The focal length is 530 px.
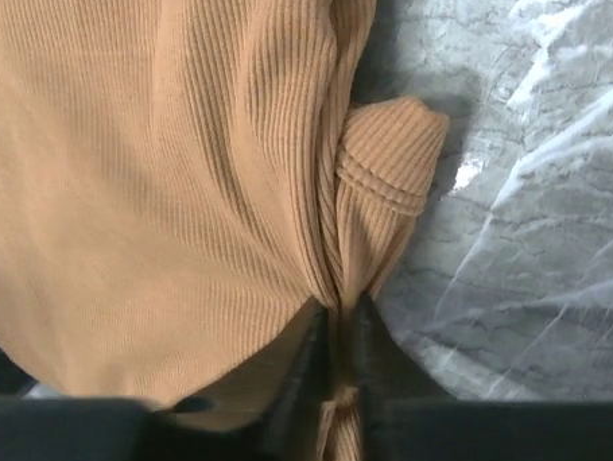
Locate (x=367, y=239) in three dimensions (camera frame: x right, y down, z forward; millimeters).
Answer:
(14, 2, 123)

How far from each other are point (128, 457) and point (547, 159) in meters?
0.101

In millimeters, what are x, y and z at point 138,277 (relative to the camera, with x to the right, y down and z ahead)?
(-54, 15, 177)

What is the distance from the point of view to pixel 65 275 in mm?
197

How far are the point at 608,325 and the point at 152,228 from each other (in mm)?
124

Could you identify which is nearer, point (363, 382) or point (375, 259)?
point (363, 382)

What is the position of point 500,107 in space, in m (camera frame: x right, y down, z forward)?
(0.042, -0.027, 0.111)

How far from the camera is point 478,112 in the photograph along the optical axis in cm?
11.4

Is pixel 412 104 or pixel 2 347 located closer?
pixel 412 104

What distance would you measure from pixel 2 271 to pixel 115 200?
0.087 metres

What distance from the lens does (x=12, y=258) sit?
0.213 m

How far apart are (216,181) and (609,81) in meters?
0.090

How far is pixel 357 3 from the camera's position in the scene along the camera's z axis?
113mm

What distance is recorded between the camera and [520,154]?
0.112 meters

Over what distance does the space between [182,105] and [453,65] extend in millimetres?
64

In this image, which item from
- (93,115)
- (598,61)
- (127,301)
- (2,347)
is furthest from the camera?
(2,347)

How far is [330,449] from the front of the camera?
0.136 meters

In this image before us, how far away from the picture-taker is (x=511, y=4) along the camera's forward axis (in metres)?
0.102

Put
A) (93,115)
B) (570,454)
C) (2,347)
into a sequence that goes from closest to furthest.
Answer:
(570,454) < (93,115) < (2,347)

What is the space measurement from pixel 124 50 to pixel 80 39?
0.016 metres

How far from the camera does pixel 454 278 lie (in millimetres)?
133

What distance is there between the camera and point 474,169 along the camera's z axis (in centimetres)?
11.9

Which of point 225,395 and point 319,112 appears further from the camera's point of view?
point 319,112
